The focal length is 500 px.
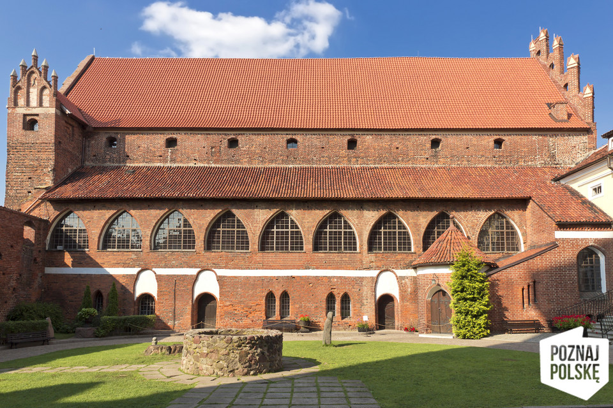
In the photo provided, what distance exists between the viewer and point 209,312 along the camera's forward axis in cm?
2569

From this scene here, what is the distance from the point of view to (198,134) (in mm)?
28875

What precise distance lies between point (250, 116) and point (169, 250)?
945cm

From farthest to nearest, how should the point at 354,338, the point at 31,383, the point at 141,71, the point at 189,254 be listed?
1. the point at 141,71
2. the point at 189,254
3. the point at 354,338
4. the point at 31,383

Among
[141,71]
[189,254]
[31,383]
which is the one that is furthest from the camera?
[141,71]

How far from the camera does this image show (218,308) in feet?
82.6

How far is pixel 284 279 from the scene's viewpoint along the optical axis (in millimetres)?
25359

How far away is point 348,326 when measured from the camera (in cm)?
2505

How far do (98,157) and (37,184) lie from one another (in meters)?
3.65

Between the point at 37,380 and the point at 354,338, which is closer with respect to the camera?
the point at 37,380

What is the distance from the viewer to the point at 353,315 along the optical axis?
25172 millimetres

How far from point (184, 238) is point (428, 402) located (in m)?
18.9

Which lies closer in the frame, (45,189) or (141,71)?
(45,189)

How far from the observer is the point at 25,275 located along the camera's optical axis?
2386cm

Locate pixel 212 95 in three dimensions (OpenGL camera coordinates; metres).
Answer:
(-5.98, 6.96, -31.66)

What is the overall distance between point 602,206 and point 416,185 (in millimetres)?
8786

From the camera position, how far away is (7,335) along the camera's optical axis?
19.5 m

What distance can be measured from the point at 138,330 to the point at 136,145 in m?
11.0

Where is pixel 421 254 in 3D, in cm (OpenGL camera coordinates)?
(591, -262, -2553)

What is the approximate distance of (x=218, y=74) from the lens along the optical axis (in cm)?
3353

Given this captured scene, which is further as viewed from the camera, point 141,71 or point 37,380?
point 141,71

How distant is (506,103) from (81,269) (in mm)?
26156

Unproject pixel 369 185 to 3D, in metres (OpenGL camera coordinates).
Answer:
(3.35, 1.00, -26.39)
